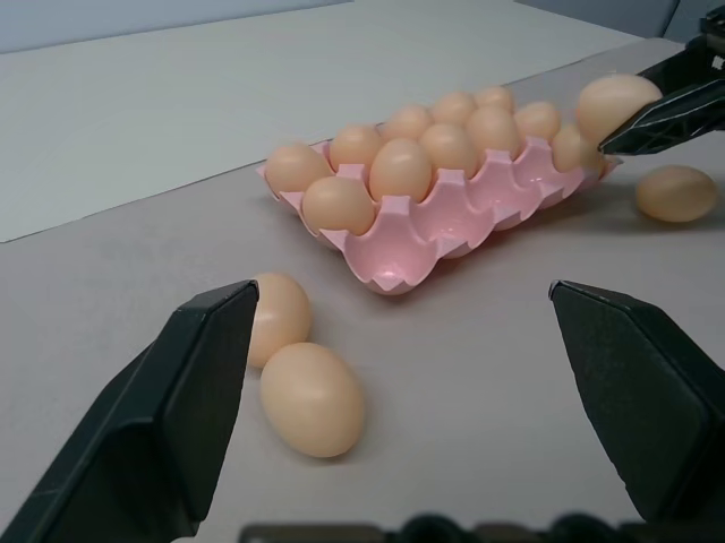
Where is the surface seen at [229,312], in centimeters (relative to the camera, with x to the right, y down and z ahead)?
(-2.5, 0.7, 8.3)

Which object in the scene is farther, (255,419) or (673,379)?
(255,419)

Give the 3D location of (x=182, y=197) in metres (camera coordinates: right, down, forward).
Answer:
(-0.128, -0.054, 0.315)

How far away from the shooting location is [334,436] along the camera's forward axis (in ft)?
0.56

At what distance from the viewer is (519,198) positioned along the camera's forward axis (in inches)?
11.26

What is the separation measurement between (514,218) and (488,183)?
3.6cm

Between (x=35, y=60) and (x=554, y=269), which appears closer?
(x=554, y=269)

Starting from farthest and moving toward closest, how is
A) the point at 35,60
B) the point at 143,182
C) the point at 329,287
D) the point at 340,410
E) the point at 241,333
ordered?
the point at 35,60 > the point at 143,182 > the point at 329,287 > the point at 340,410 > the point at 241,333

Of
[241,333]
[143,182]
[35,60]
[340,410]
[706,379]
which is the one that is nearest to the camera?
[706,379]

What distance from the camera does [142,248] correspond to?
0.893 ft

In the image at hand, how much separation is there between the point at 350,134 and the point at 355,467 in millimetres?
207

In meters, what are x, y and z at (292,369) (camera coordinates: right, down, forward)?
(-0.028, 0.038, 0.177)

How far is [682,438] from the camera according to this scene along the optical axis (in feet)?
0.21

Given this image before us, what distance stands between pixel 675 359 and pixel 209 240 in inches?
10.22

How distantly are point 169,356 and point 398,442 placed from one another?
134mm

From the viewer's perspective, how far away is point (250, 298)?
9.7 cm

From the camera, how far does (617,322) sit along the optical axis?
3.09 inches

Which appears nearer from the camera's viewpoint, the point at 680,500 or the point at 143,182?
the point at 680,500

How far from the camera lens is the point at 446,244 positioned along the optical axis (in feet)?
0.84

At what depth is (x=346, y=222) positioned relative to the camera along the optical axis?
250mm

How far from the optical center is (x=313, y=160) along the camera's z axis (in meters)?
0.28

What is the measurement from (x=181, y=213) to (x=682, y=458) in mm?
299

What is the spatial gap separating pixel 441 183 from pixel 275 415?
170 mm
